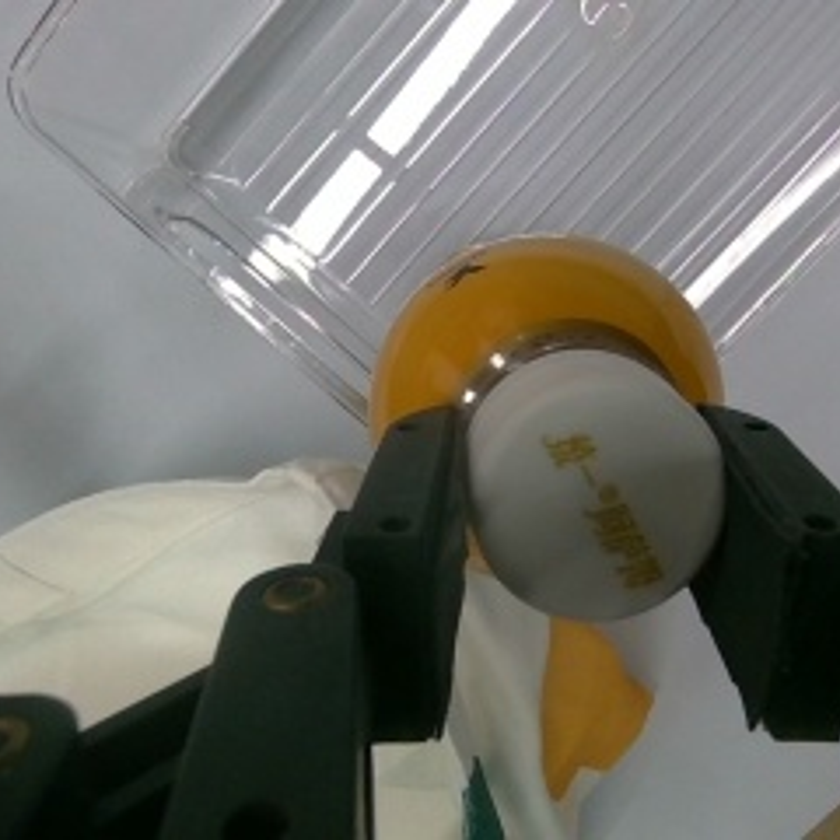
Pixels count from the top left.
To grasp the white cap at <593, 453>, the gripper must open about 3.0 cm.
